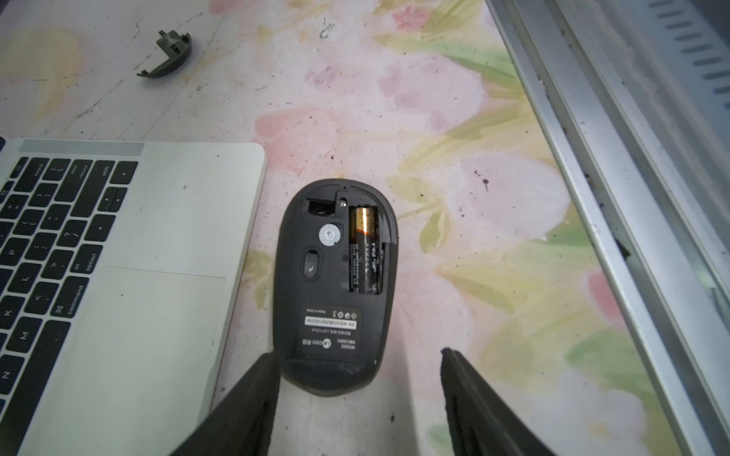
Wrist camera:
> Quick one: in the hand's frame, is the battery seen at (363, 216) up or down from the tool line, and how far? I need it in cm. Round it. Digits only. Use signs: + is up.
3
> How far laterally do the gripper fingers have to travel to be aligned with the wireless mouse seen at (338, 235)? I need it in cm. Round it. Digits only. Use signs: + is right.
-1
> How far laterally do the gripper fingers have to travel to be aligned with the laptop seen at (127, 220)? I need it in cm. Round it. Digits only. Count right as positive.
-15
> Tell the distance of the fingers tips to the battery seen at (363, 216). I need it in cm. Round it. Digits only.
6
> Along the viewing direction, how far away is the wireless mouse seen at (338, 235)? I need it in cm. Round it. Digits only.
12
